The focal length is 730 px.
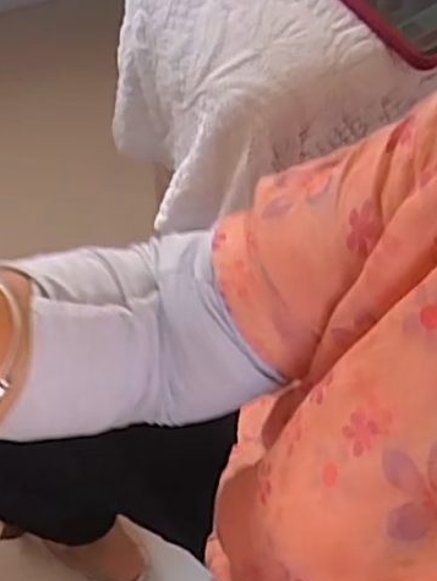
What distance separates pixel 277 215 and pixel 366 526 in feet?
0.41

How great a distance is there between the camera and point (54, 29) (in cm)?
157.0

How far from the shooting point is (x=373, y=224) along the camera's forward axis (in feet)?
0.88

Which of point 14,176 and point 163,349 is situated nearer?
point 163,349

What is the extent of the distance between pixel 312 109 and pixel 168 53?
140 millimetres

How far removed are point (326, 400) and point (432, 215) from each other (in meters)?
0.08

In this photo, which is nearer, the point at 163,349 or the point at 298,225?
the point at 298,225

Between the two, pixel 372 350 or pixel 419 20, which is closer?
pixel 372 350

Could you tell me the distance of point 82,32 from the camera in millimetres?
1607

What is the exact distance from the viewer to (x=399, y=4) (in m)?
0.57

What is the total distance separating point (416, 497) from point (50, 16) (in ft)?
4.86

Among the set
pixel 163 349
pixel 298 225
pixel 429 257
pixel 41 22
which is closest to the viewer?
pixel 429 257

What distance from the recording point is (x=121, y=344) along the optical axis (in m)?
0.33

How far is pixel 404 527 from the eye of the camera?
0.827ft

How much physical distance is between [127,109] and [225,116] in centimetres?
20.1

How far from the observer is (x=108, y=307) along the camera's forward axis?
310 mm

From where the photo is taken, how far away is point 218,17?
0.59 metres

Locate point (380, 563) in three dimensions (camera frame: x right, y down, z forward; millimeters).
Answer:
(58, 97, 255)

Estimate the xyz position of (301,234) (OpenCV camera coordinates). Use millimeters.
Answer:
(33, -22, 288)

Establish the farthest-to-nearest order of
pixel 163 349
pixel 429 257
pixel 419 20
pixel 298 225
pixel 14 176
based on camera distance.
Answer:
1. pixel 14 176
2. pixel 419 20
3. pixel 163 349
4. pixel 298 225
5. pixel 429 257

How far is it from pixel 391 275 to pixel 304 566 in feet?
0.39

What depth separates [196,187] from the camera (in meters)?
0.62

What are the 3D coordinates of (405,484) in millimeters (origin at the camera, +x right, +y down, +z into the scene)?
(65, 68, 251)
